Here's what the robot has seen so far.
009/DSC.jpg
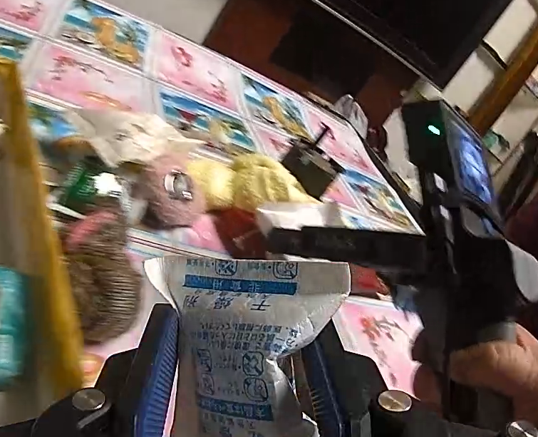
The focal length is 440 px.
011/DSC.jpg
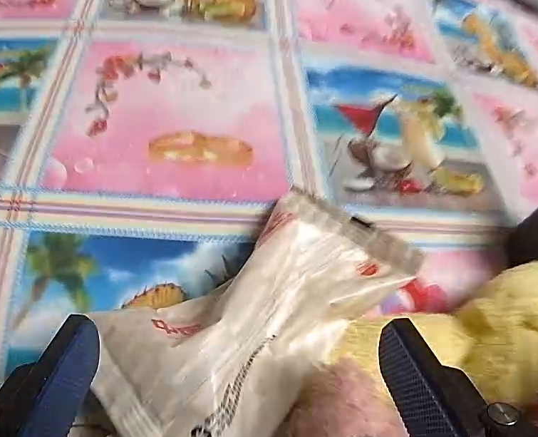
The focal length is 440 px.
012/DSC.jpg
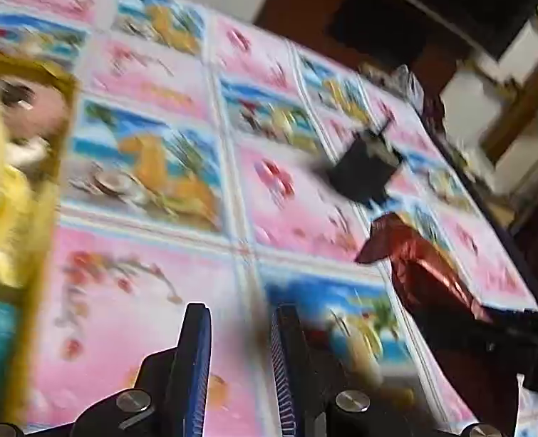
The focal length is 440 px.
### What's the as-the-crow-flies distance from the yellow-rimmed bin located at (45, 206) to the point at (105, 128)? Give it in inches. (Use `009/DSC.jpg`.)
They're about 4.4 in apart.

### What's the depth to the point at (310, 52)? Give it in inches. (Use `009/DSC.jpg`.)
Roughly 72.9 in.

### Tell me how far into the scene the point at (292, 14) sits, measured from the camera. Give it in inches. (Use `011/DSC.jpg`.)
Somewhere near 12.3 in.

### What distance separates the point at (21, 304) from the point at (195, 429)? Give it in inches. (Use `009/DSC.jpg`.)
The distance is about 4.3 in.

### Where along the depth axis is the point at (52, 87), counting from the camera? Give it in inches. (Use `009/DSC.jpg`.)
Roughly 14.5 in from the viewpoint.

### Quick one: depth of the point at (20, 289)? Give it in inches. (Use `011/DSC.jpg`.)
Around 6.4 in.

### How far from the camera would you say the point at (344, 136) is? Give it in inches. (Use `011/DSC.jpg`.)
Roughly 9.9 in.

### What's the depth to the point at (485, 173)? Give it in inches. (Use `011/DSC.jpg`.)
Somewhere near 10.4 in.

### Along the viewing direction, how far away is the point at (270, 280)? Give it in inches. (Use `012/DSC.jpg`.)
Roughly 12.0 in from the viewpoint.

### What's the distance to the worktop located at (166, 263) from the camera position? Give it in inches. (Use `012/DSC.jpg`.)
Roughly 10.6 in.

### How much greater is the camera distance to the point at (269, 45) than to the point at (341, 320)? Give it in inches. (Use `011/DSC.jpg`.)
Roughly 5.1 in farther from the camera.

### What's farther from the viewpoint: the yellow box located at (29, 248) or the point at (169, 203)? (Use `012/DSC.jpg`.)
The point at (169, 203), I'd say.

